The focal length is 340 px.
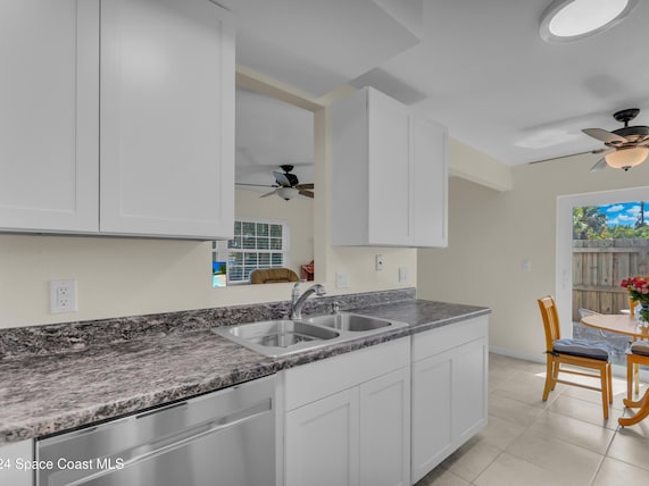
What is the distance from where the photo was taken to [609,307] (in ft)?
11.9

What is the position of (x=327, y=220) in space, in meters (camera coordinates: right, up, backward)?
(0.02, 0.15, -2.26)

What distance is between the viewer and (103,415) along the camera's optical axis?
858 mm

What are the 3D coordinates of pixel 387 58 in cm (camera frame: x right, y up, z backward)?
(32, 93, -172)

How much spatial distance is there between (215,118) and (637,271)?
13.8ft

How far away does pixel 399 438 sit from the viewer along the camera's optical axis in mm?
1702

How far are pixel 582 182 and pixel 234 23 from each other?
12.8 feet

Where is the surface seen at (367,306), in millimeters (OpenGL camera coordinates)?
(309, -450, -2448)

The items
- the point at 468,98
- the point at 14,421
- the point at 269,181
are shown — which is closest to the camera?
the point at 14,421

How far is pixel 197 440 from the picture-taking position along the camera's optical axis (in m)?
1.02

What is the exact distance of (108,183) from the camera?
3.87 feet

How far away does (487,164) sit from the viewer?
3835 millimetres

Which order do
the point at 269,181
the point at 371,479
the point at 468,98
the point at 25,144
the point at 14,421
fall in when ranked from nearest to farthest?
the point at 14,421 → the point at 25,144 → the point at 371,479 → the point at 468,98 → the point at 269,181

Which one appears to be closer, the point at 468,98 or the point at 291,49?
the point at 291,49

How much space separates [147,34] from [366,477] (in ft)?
6.57

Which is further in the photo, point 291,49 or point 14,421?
point 291,49

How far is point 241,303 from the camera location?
1838mm

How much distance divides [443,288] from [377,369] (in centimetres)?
367

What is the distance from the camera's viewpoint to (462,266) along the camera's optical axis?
4761mm

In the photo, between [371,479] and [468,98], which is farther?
[468,98]

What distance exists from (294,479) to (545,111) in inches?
117

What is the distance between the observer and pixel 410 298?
2799 mm

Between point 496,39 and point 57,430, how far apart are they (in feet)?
7.69
